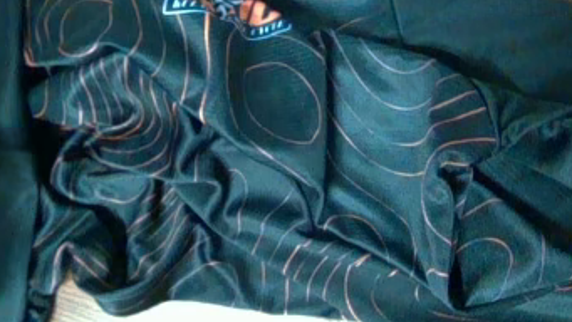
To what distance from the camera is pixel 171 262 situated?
27.2 cm

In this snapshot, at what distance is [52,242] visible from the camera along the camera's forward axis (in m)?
0.277

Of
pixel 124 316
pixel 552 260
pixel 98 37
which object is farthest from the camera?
pixel 124 316

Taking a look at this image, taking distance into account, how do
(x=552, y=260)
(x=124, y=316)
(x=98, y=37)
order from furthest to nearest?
(x=124, y=316)
(x=98, y=37)
(x=552, y=260)

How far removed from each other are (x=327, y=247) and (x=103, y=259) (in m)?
0.113

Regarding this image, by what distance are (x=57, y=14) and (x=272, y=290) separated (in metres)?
0.172

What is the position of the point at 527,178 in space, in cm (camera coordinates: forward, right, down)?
(24.2, 10.3, 0.8)

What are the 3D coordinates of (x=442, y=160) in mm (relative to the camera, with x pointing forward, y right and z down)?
(231, 63, 0)

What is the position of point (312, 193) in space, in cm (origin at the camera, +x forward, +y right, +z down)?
(25.9, 1.2, 1.6)

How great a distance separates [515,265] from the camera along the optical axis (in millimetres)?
225

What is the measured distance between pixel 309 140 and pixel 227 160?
0.046 m

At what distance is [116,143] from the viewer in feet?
0.943

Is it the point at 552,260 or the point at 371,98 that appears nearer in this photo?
the point at 552,260

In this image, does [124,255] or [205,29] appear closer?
[205,29]

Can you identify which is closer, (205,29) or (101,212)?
(205,29)

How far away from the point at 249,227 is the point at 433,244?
9.0 centimetres

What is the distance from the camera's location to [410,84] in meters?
0.254

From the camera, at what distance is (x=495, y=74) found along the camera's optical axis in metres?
0.257

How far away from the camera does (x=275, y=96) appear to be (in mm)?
247

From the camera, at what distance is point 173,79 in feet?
0.792

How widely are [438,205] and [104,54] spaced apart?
0.163m

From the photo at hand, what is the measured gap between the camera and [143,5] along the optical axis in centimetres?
24.6

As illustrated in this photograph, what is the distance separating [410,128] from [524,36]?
2.56 inches
